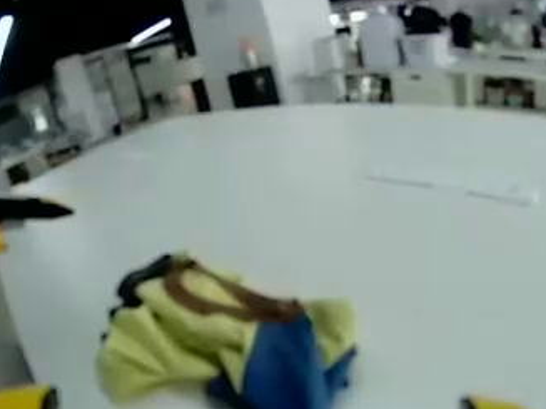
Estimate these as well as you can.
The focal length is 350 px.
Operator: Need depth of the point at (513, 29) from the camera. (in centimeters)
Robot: The camera is separated from the point at (513, 29) by 385.2 cm.
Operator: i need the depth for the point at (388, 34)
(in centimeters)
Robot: From the viewpoint of this photo, the point at (388, 34) is 223.6 cm away.
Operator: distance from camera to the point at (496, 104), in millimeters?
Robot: The point at (496, 104) lies at roughly 3812 mm from the camera.
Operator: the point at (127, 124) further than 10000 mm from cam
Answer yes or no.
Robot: no
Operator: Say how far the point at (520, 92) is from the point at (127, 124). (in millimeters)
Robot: In the real scene, the point at (520, 92) and the point at (127, 124) are separated by 6052 mm, point to point.
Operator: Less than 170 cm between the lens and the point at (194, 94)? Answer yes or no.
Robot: no
